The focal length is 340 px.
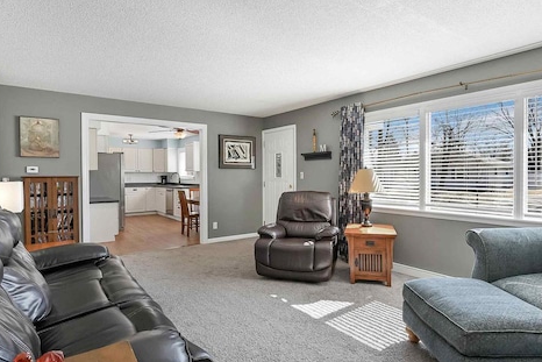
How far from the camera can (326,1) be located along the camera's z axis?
2.22 metres

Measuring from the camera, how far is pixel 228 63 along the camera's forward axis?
3.44 meters

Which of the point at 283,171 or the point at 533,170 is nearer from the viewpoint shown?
the point at 533,170

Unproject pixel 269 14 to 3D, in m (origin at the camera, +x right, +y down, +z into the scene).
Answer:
(-0.01, -1.19, 2.40)

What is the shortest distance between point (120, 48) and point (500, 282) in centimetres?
359

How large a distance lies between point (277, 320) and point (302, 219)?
1786 millimetres

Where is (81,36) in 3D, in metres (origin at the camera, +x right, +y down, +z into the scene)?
(-1.56, -1.20, 2.83)

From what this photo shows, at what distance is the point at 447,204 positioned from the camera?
3.68 m

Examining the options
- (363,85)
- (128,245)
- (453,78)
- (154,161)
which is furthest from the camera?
(154,161)

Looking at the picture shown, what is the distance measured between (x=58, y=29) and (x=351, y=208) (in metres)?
3.71

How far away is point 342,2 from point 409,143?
2.30 metres

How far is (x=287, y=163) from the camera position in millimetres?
5975

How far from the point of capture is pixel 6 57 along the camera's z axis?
3371mm

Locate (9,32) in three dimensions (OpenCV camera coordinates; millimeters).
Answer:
(-2100, -1202, 2775)

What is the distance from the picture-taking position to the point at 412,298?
2.21 m

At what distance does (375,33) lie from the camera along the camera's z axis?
2685mm

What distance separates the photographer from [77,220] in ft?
15.3

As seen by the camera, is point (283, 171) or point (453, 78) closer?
point (453, 78)

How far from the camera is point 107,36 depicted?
2.82 metres

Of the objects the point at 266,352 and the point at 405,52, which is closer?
the point at 266,352

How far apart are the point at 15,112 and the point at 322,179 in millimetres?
4306

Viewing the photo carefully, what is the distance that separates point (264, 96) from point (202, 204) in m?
2.26

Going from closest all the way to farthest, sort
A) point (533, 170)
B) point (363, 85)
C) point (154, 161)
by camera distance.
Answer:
point (533, 170) < point (363, 85) < point (154, 161)
